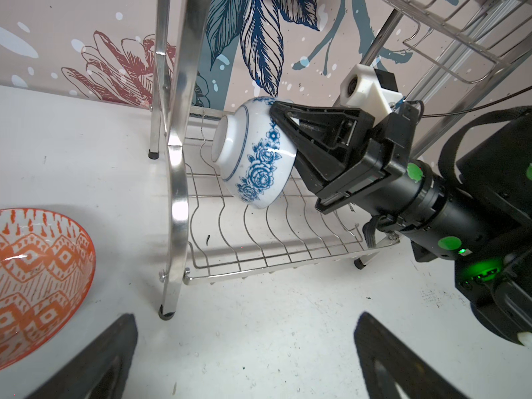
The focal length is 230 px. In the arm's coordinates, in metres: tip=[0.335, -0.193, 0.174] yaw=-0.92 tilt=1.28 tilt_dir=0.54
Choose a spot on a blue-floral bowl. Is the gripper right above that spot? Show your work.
Blue-floral bowl: at (252, 162)
Spot straight below the gripper: (178, 386)
Error right in the image ~ 0.017 m
Error up in the image ~ 0.131 m
Image right, in the arm's axes = (cos(yaw), sin(yaw)) = (cos(-0.92), sin(-0.92)) = (0.606, -0.796)
Image up, in the arm's axes = (-sin(yaw), cos(yaw)) = (0.796, 0.606)
Move = error right * image right + error up * image up = 0.017 * (0.606, -0.796) + 0.131 * (0.796, 0.606) = (0.115, 0.066) m
Target = tip + move = (0.335, -0.193) + (0.115, 0.066) = (0.450, -0.127) m
Length of the move = sqrt(0.115**2 + 0.066**2) = 0.133 m
Lined up (within 0.02 m)? 0.133 >= 0.02, so no
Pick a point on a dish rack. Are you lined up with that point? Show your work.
Dish rack: at (176, 193)
Spot straight below the gripper: (178, 386)
Error right in the image ~ -0.039 m
Error up in the image ~ 0.077 m
Image right, in the arm's axes = (cos(yaw), sin(yaw)) = (cos(-0.92), sin(-0.92)) = (0.606, -0.796)
Image up, in the arm's axes = (-sin(yaw), cos(yaw)) = (0.796, 0.606)
Move = error right * image right + error up * image up = -0.039 * (0.606, -0.796) + 0.077 * (0.796, 0.606) = (0.038, 0.078) m
Target = tip + move = (0.335, -0.193) + (0.038, 0.078) = (0.373, -0.115) m
Length of the move = sqrt(0.038**2 + 0.078**2) = 0.087 m
Lined up (within 0.02 m)? 0.087 >= 0.02, so no
